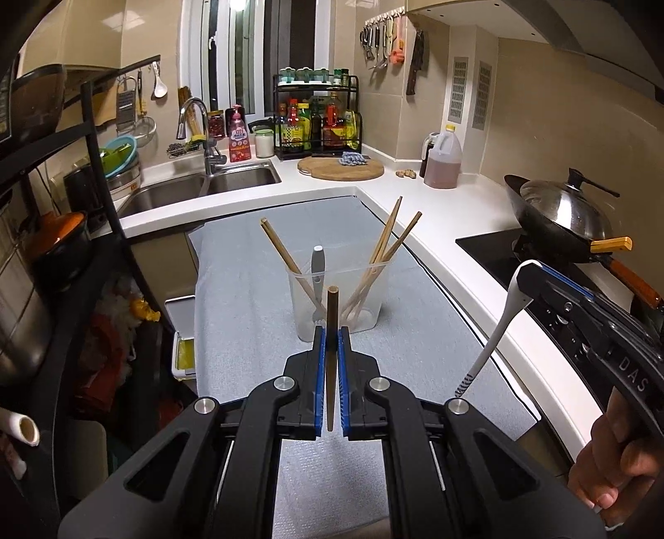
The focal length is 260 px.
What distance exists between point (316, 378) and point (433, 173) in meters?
0.94

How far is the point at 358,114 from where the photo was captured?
3.482 ft

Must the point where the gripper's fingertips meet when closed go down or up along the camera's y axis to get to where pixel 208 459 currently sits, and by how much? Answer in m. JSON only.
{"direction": "down", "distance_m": 0.019}

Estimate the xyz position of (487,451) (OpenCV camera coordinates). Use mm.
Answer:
(43, 51, 47)

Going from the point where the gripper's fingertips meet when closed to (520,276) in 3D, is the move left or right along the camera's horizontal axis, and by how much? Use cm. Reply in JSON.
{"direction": "right", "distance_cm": 11.4}

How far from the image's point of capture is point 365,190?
0.80m

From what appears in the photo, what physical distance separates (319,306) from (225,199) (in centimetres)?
56.7

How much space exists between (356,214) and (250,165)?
64.4 cm

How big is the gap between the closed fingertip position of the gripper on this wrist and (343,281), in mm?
219

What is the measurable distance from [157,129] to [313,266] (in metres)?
1.21

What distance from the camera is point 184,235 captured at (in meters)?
0.72

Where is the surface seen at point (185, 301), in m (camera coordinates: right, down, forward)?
(-0.563, 0.125, 0.856)

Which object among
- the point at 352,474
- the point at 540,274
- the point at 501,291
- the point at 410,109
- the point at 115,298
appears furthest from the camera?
the point at 410,109

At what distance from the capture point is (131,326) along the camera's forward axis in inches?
28.06

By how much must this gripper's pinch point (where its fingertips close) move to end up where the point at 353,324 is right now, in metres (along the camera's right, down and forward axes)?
(0.037, 0.058, 0.294)

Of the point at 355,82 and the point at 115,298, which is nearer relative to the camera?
the point at 115,298

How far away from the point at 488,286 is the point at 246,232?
2.025ft

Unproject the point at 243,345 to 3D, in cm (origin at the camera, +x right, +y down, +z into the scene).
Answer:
(-15.1, 13.1, 40.3)

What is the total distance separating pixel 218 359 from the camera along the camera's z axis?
377 mm

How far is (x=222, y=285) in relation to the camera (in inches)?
20.30

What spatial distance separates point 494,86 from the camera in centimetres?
67.0

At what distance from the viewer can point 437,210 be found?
719 mm

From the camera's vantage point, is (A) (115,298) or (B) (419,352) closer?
(B) (419,352)

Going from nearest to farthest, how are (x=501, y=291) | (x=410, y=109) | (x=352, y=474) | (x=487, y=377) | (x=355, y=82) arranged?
(x=352, y=474), (x=487, y=377), (x=501, y=291), (x=410, y=109), (x=355, y=82)

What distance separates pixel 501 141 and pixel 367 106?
61.9cm

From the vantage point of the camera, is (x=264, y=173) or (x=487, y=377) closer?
(x=487, y=377)

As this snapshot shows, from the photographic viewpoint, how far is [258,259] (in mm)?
583
